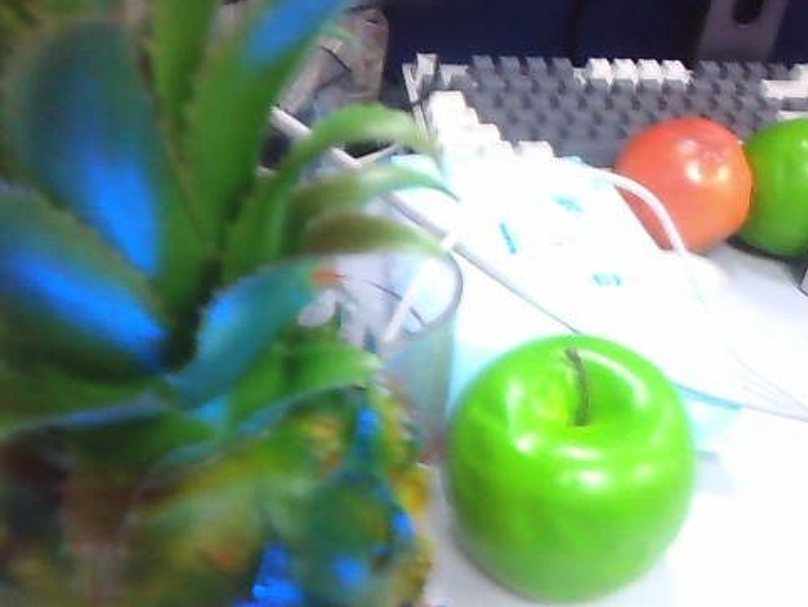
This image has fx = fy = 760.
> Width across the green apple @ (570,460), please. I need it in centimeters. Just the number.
7.3
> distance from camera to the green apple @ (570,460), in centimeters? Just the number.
21.3
